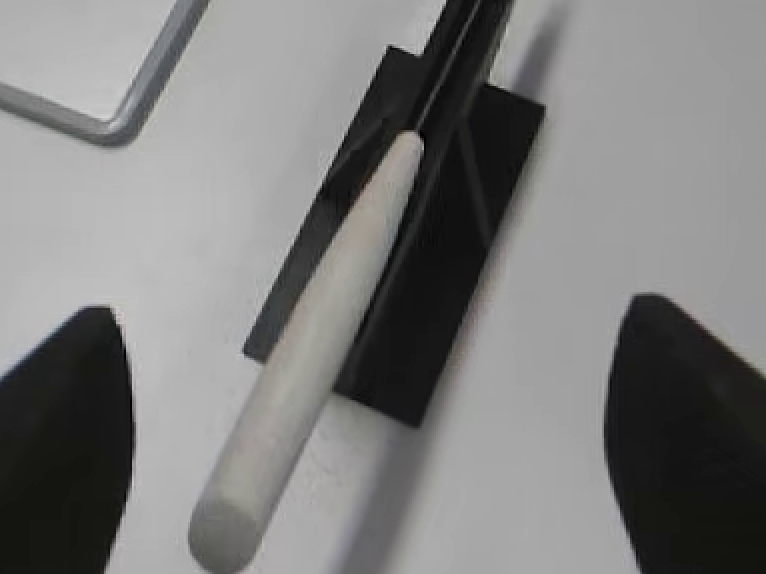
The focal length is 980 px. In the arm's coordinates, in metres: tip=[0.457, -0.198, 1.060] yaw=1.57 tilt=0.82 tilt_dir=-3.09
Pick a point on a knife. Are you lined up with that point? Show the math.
Knife: at (313, 383)
Going straight down, the gripper lands at: (404, 522)
Gap right in the picture: about -0.021 m
Gap up in the picture: about 0.025 m
Picture right, in the arm's axes = (cos(yaw), sin(yaw)) = (cos(1.57), sin(1.57)) = (0.001, 1.000)
Picture up, in the arm's axes = (-sin(yaw), cos(yaw)) = (-1.000, 0.001)
Move = gap right * picture right + gap up * picture up = -0.021 * (0.001, 1.000) + 0.025 * (-1.000, 0.001) = (-0.025, -0.021) m
Goal = tip + move = (0.457, -0.198) + (-0.025, -0.021) = (0.432, -0.219) m
Length of the move = sqrt((-0.025)^2 + (-0.021)^2) = 0.033 m
Lined up (within 0.02 m)? 0.033 >= 0.02, so no
